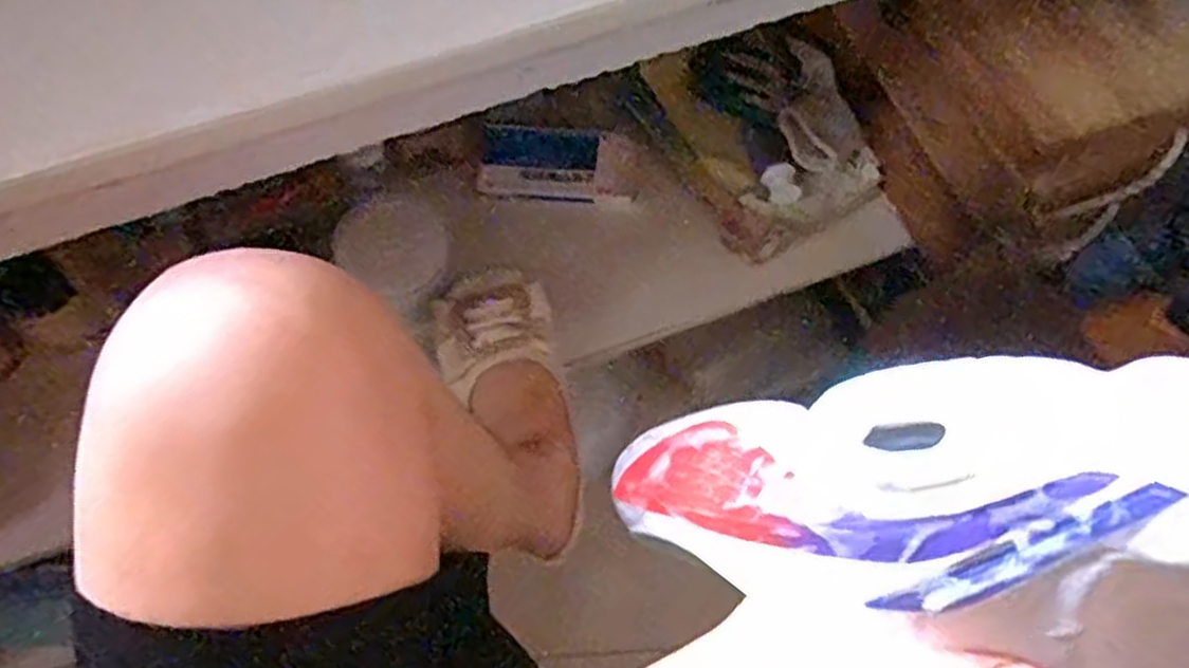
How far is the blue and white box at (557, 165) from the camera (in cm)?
78.4
